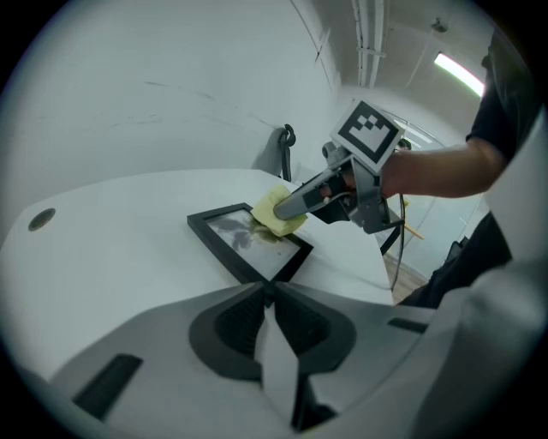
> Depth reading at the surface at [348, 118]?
10.2 centimeters
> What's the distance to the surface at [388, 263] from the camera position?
203.4 centimeters
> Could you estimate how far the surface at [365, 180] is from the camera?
11.9 centimeters
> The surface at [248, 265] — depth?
13.0 centimeters
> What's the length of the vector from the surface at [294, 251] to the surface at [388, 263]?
310.0 centimeters
